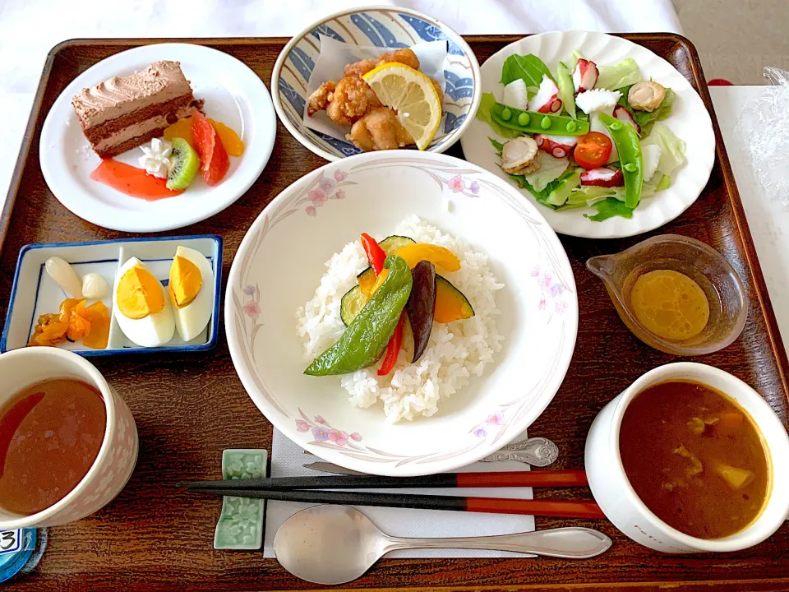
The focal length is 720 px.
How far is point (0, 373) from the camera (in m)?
0.352
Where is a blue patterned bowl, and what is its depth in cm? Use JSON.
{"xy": [378, 36], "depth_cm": 51.7}
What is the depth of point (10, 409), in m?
0.361
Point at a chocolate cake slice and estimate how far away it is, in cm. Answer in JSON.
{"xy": [134, 107], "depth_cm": 50.0}
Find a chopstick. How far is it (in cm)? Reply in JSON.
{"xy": [426, 501], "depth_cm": 37.1}
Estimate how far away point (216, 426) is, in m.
0.399
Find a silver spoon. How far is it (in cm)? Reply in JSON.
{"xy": [365, 544], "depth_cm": 36.5}
